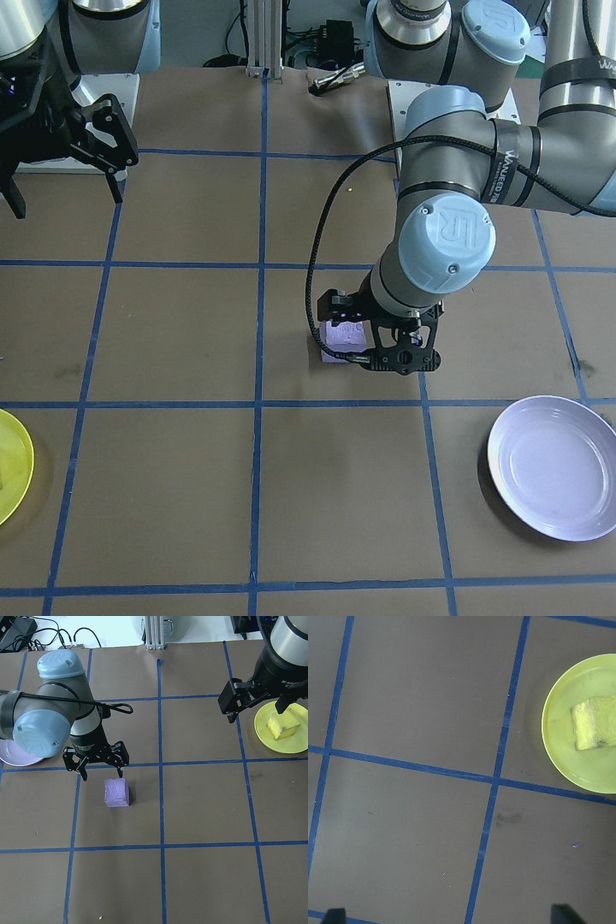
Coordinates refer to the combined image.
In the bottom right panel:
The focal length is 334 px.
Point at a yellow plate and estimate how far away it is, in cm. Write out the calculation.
Pixel: (564, 754)
Endpoints: (596, 656), (596, 792)
Size in pixels = 792 - 656 = 136 px
Actual size ~ 18.4 cm
Distance = focal length * actual size / size in pixels = 334 * 18.4 / 136 = 45.2 cm
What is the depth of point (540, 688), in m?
0.466
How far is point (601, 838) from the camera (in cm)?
47.1
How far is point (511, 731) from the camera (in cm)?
47.0
